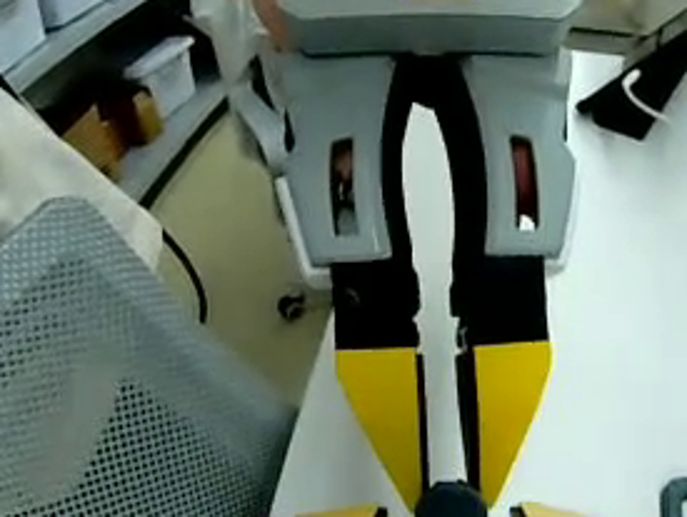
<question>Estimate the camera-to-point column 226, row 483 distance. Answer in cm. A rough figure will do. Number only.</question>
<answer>25</answer>
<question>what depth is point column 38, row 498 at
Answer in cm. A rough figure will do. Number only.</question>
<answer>17</answer>
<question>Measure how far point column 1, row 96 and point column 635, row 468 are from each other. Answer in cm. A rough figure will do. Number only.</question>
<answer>34</answer>
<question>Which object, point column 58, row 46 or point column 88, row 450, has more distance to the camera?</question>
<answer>point column 58, row 46</answer>
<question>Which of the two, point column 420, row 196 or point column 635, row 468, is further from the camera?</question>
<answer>point column 420, row 196</answer>
